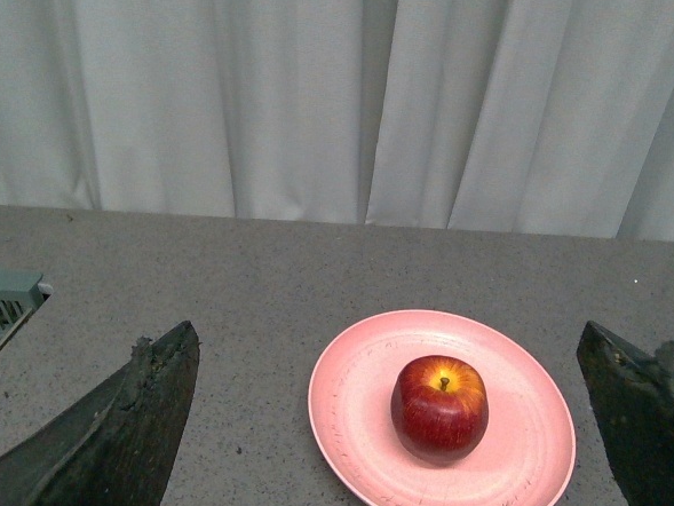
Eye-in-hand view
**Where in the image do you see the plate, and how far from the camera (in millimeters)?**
354,428, 396 mm

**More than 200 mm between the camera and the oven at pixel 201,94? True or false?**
not in frame

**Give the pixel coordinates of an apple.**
439,409

